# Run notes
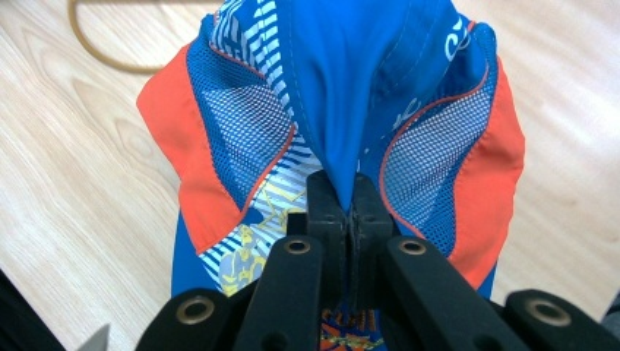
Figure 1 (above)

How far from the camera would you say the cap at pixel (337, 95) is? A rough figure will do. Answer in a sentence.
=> The cap at pixel (337, 95) has a depth from the camera of 91 mm.
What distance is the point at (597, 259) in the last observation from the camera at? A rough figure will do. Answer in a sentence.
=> Measured from the camera, the point at (597, 259) in the last observation is 271 mm away.
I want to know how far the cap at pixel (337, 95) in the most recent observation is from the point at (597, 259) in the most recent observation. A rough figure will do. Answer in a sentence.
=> Between the cap at pixel (337, 95) in the most recent observation and the point at (597, 259) in the most recent observation, the distance is 313 mm.
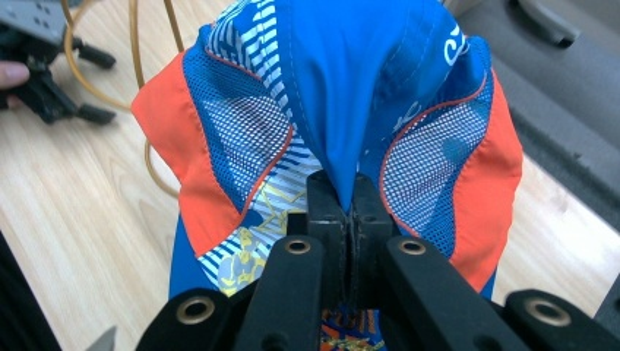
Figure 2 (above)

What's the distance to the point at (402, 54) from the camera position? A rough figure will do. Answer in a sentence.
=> Looking through the camera, the point at (402, 54) is about 95 mm away.
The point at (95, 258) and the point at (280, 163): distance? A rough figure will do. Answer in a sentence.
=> The Euclidean distance from the point at (95, 258) to the point at (280, 163) measures 332 mm.
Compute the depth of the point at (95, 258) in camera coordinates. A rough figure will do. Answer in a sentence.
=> The point at (95, 258) lies at roughly 345 mm from the camera.
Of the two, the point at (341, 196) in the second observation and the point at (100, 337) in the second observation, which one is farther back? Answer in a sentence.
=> Between the point at (341, 196) in the second observation and the point at (100, 337) in the second observation, the more distant from the lens is the point at (100, 337) in the second observation.
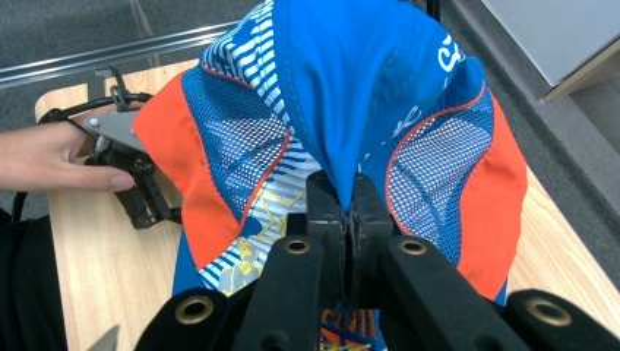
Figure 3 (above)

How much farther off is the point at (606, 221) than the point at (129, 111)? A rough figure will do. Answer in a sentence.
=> Along the optical axis, the point at (606, 221) is offset behind the point at (129, 111) by 903 mm.
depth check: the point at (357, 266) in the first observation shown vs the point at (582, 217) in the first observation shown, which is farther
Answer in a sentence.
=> Measured from the camera, the farther of the point at (357, 266) in the first observation shown and the point at (582, 217) in the first observation shown is the point at (582, 217) in the first observation shown.
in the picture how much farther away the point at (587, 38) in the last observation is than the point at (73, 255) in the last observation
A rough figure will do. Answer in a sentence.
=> Relative to the point at (73, 255) in the last observation, the point at (587, 38) in the last observation is further back by 779 mm.
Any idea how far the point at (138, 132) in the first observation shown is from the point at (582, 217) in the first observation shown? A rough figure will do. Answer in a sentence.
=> A straight line from the point at (138, 132) in the first observation shown to the point at (582, 217) in the first observation shown would be 395 mm long.
